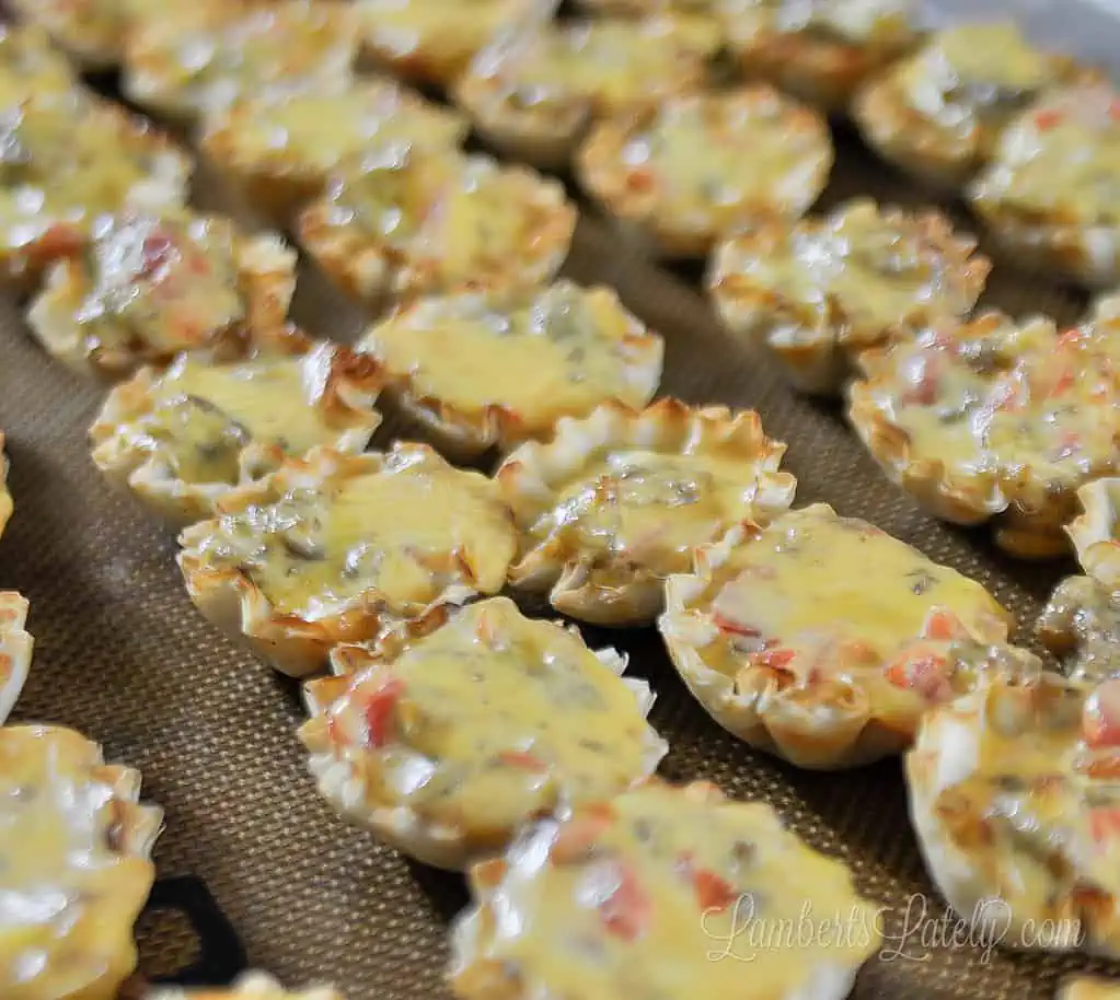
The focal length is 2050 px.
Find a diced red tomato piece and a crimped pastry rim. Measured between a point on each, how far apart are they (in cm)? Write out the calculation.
Diced red tomato piece: at (627, 907), depth ≈ 23.3 cm
Crimped pastry rim: at (404, 816), depth ≈ 24.5 cm
Gap across the image ≈ 2.8 cm
Depth gap = 24.5 − 23.3 = 1.2 cm
Total distance = √(gap across the image² + depth gap²) = √(2.8² + 1.2²) = 3.0 cm
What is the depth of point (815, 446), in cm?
31.2
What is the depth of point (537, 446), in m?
0.292
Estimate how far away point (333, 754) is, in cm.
25.1
